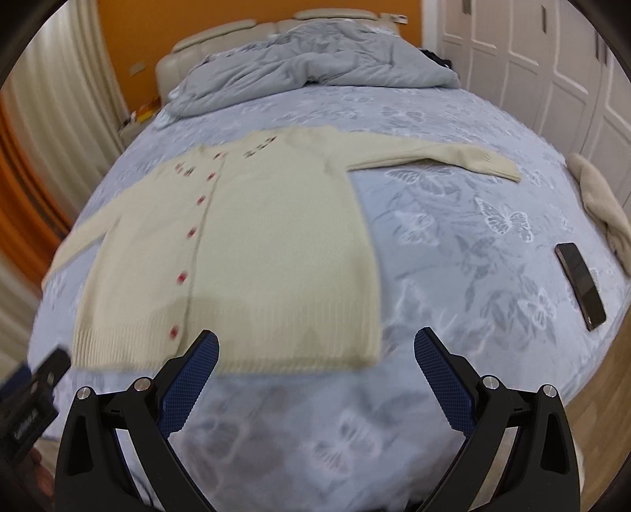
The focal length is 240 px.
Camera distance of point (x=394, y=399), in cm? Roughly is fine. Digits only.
20

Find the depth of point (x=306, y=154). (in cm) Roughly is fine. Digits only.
45

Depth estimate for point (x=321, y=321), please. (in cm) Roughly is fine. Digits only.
25

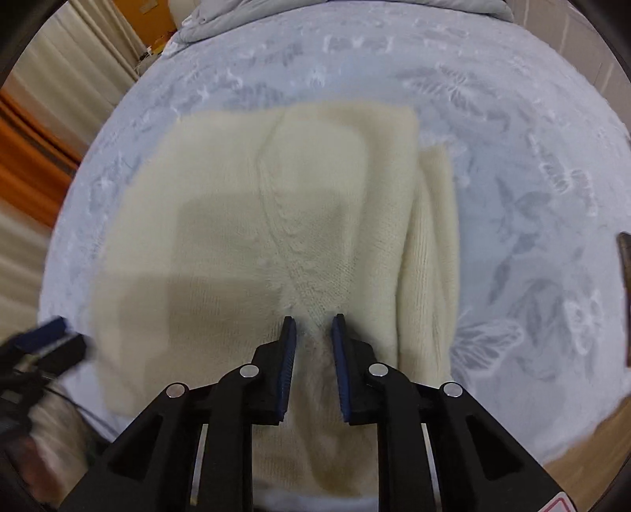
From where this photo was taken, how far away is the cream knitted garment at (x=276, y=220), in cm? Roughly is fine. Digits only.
15

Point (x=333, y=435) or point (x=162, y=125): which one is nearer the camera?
point (x=333, y=435)

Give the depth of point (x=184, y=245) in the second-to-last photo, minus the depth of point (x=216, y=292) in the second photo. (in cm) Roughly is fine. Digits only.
17

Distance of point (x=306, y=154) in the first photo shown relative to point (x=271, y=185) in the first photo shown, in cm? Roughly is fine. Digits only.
12

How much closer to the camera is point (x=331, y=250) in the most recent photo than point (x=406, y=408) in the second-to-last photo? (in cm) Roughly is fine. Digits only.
5

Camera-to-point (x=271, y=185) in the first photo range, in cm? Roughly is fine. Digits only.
39

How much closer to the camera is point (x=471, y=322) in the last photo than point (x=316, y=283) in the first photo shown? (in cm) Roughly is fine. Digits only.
14

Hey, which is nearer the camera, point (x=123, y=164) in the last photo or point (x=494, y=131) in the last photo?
point (x=494, y=131) in the last photo

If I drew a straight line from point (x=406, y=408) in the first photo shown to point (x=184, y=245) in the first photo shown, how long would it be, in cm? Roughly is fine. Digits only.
35

